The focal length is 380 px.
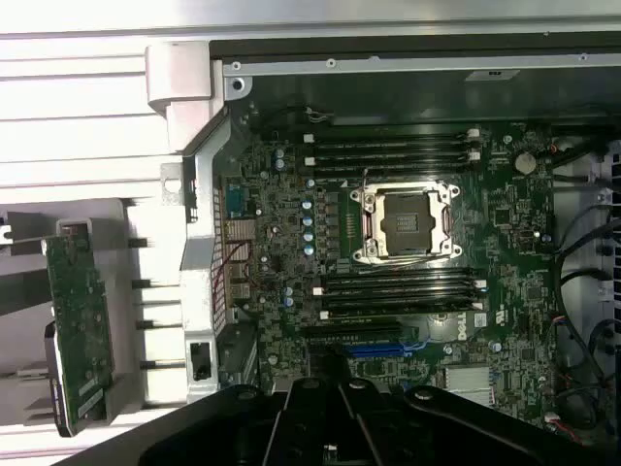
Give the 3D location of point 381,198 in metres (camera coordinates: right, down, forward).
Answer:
(0.066, -0.035, 0.348)

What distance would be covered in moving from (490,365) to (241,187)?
28.8cm

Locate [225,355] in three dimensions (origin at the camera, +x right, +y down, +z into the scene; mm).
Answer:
(-59, 83, 266)

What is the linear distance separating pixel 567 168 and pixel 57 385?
488mm

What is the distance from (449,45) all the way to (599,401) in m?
0.348

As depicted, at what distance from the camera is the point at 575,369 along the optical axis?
0.361 m

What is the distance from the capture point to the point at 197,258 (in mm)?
205

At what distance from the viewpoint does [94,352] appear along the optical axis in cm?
32.3

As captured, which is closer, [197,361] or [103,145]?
[197,361]

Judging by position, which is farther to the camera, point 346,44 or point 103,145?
point 103,145

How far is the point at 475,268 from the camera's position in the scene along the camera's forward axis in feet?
1.170

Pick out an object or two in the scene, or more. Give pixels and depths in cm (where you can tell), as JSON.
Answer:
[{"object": "grey holder", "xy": [15, 402]}, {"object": "processor socket", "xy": [407, 223], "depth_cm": 35.1}, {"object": "gpu", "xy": [79, 321], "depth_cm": 30.5}, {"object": "motherboard", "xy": [282, 215], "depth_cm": 35.0}]

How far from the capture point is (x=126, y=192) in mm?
365

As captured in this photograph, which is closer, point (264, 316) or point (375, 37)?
point (375, 37)

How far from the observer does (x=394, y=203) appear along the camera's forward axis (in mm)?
351

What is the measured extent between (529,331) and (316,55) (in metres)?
0.320

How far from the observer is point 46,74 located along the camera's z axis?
14.15 inches

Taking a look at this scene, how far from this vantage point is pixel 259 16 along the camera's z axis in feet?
1.180
